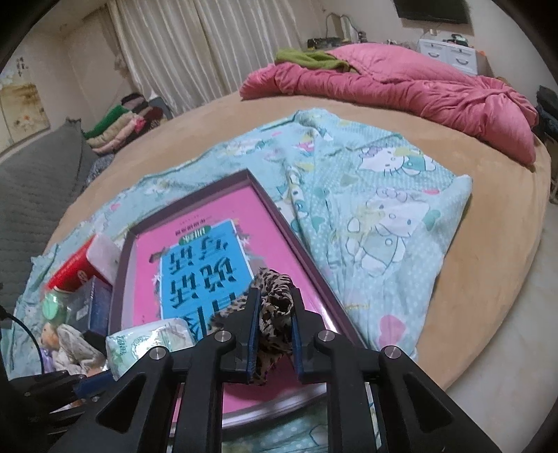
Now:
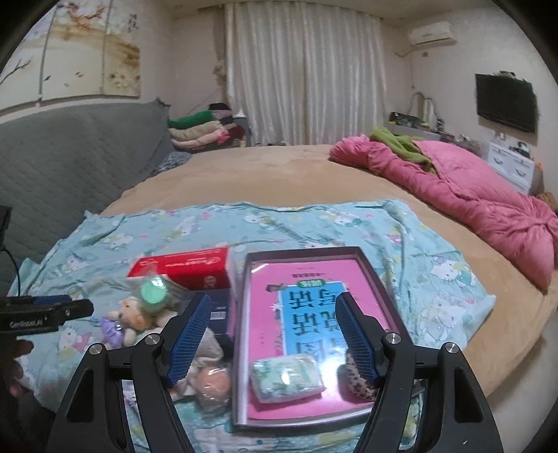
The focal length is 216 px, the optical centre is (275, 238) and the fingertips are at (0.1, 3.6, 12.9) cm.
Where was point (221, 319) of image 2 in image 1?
[86, 315]
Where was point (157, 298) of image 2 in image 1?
[53, 312]
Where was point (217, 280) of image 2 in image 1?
[86, 272]
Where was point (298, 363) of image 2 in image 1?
[161, 335]
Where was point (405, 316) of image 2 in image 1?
[319, 239]
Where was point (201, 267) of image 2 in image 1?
[74, 265]
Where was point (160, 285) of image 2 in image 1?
[52, 299]
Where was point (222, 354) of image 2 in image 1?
[96, 352]
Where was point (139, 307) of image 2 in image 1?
[52, 327]
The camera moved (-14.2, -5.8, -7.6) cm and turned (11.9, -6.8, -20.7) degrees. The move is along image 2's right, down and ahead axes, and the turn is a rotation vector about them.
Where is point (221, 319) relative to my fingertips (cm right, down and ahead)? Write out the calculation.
In image 1: (86, 315)
Lens distortion: too large to triangulate
Depth ~ 24.2 cm
Right of the camera ~ -6.4 cm
Down from the camera ~ 9.8 cm
From the fingertips = (right, down, depth) - fingertips = (-6.4, 9.8, 24.2) - (0.1, 3.6, 12.9) = (-6.5, 6.2, 11.3) cm
Between the fingers? no
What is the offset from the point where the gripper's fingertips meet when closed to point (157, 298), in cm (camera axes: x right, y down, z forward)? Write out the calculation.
In image 1: (53, 312)
Lens distortion: too large to triangulate
Depth ~ 25.6 cm
Right of the camera ~ -16.1 cm
Down from the camera ~ 8.2 cm
From the fingertips = (right, down, depth) - fingertips = (-16.1, 8.2, 25.6) - (0.1, 3.6, 12.9) = (-16.2, 4.6, 12.7) cm
Between the fingers? no
